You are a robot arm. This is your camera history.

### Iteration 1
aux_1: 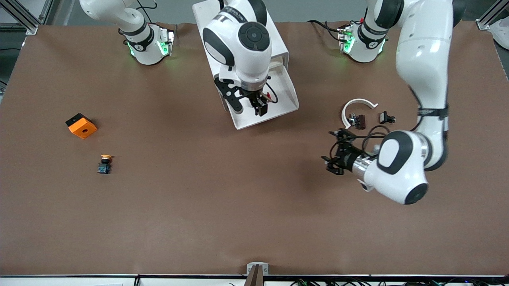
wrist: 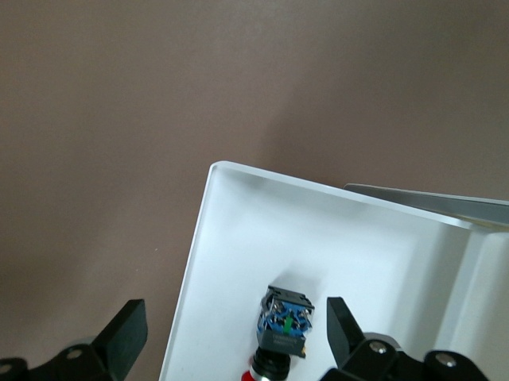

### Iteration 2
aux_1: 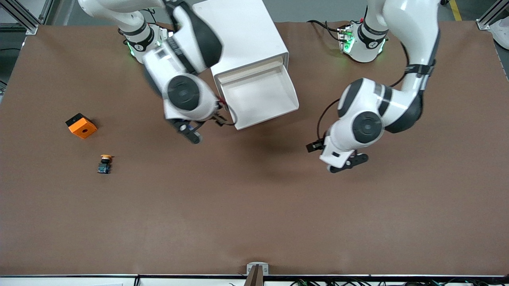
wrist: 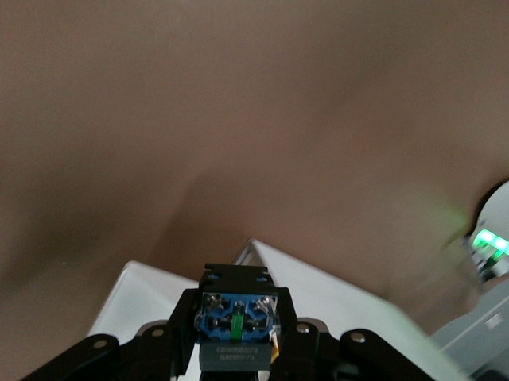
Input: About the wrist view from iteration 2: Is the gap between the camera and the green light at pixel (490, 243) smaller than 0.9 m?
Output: yes
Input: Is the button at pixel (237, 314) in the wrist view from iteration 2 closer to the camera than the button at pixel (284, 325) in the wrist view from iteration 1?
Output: yes
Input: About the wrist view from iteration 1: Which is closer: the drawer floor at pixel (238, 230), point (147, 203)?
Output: the drawer floor at pixel (238, 230)
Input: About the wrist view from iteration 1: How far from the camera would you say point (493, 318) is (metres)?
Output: about 0.217 m
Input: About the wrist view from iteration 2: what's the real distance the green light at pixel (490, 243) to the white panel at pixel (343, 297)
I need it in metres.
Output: about 0.323 m
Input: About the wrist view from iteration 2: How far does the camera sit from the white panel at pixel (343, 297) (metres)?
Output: about 0.482 m
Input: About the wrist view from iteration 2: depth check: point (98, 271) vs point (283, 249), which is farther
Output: point (283, 249)
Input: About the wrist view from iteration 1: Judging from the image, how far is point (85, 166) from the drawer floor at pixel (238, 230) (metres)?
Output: about 0.234 m
